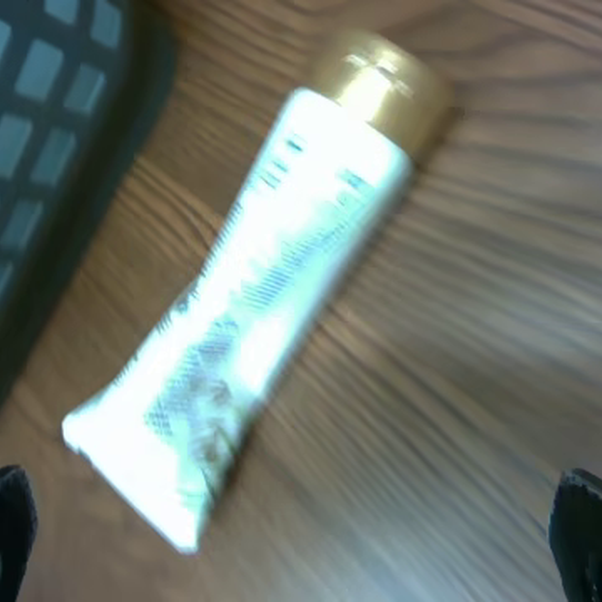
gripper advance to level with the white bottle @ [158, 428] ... 101 mm.
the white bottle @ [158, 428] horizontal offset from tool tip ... 52 mm left.
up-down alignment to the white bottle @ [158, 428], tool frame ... 64 mm down.
